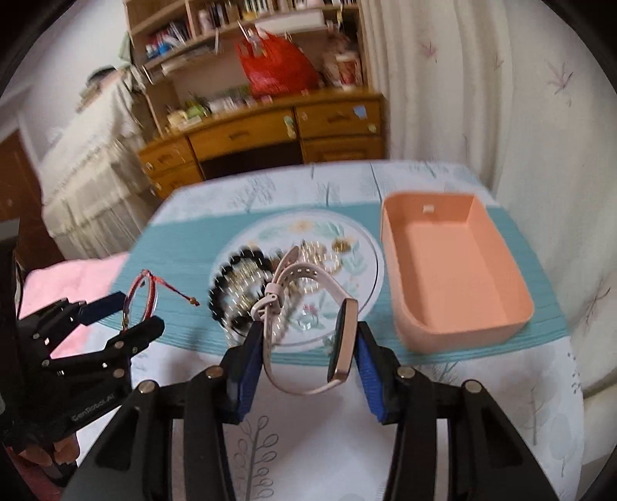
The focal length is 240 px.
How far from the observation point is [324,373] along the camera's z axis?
18.2 cm

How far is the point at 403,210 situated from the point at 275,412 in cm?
25.6

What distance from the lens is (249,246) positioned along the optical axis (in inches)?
11.89

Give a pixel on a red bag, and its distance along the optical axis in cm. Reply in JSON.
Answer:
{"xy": [278, 66], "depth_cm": 70.9}

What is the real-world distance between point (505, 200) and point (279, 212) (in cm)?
36.7

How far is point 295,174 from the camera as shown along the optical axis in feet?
1.369

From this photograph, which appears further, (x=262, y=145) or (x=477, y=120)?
(x=262, y=145)

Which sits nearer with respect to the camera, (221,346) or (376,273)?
(221,346)

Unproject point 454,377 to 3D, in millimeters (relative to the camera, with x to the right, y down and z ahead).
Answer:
(121, 95, 155)

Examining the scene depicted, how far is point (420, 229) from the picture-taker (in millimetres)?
271

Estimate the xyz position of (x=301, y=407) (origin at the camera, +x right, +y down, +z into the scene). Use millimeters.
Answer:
(-7, 114, 165)

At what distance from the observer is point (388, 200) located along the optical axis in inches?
9.78

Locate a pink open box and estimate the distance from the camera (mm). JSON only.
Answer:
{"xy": [455, 270], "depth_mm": 224}

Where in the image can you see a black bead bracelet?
[231, 266]

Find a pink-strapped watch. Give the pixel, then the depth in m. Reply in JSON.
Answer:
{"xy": [341, 341], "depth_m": 0.103}

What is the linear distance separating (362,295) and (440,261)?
10.0cm

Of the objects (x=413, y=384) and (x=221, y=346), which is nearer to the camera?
(x=413, y=384)

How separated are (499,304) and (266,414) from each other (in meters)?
0.242

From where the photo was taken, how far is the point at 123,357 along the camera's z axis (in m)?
0.107

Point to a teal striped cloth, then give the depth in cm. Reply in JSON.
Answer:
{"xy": [185, 262], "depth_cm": 30.3}

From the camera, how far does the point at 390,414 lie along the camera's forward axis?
63 mm

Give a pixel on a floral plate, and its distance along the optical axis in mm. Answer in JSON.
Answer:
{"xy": [366, 270], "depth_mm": 246}

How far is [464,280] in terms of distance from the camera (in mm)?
213
